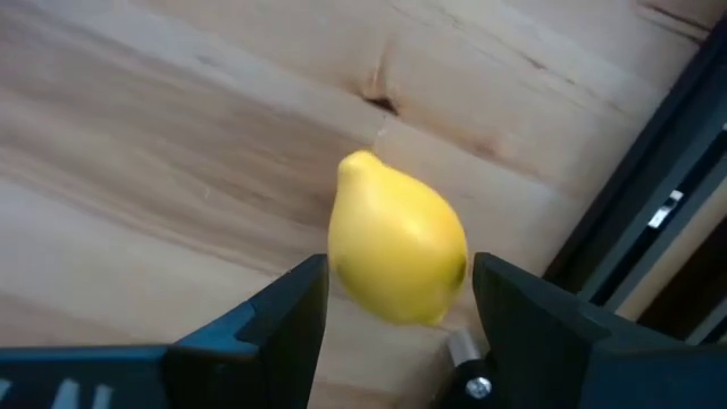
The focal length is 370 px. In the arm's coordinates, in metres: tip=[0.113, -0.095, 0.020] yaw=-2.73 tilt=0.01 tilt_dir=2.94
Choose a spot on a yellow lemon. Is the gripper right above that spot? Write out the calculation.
Yellow lemon: at (398, 240)
Going straight down, the gripper lands at: (402, 268)
Gap right in the picture: about -0.001 m
Gap up in the picture: about 0.009 m
Picture right, in the arm's axes = (cos(yaw), sin(yaw)) = (cos(-2.73), sin(-2.73)) = (-0.916, -0.400)
Picture up, in the arm's axes = (-sin(yaw), cos(yaw)) = (0.400, -0.916)
Move = gap right * picture right + gap up * picture up = -0.001 * (-0.916, -0.400) + 0.009 * (0.400, -0.916) = (0.005, -0.008) m
Goal = tip + move = (0.113, -0.095) + (0.005, -0.008) = (0.118, -0.103) m
Distance to move = sqrt(0.005^2 + (-0.008)^2) = 0.009 m
Lined up (within 0.02 m)? 0.009 < 0.02, so yes
